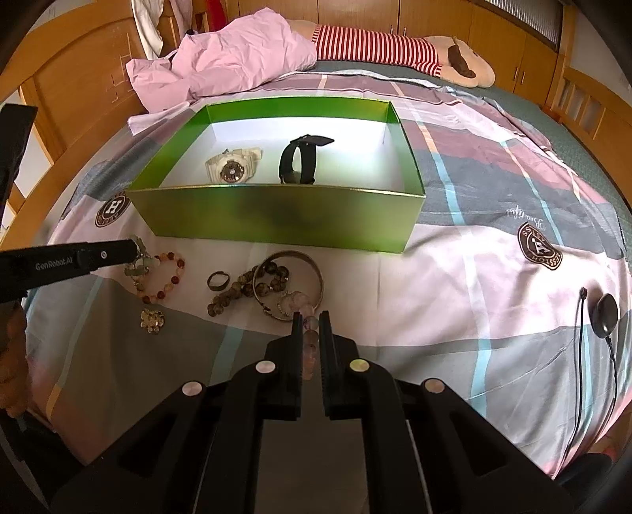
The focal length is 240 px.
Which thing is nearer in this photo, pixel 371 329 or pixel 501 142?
pixel 371 329

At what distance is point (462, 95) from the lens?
1.611ft

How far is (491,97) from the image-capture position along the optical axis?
0.59 meters

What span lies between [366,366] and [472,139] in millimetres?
483

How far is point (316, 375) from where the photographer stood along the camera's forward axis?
0.16m

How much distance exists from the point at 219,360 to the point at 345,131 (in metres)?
0.32

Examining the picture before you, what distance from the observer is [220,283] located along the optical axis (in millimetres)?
208

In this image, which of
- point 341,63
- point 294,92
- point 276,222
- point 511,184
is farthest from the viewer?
point 341,63

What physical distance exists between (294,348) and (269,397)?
0.98 inches

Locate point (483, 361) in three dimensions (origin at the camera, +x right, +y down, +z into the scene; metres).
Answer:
(0.143, 0.086, 0.152)

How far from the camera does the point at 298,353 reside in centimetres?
8.5

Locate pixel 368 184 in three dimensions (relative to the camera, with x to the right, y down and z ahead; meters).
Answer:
(0.067, -0.086, 0.273)

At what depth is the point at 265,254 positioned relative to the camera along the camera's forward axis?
22.3cm

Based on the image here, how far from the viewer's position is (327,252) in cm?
22.2

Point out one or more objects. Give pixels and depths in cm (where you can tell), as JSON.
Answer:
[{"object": "pink bead bracelet", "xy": [310, 334]}, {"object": "green pendant", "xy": [138, 269], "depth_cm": 17.2}]

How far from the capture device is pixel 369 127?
30.6 cm

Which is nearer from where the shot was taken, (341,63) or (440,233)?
(440,233)

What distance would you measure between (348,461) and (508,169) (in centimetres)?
47.4
